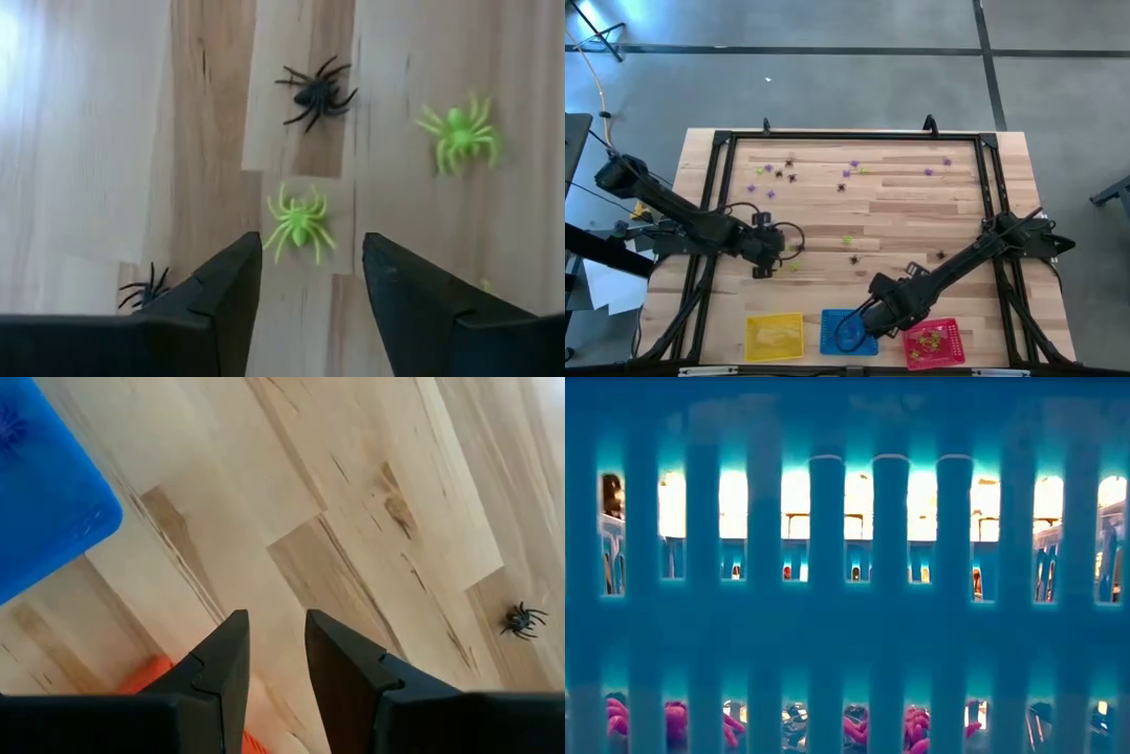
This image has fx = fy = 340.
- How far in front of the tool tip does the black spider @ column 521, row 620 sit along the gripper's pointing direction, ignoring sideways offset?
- 4.7 inches
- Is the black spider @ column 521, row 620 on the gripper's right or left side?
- Right
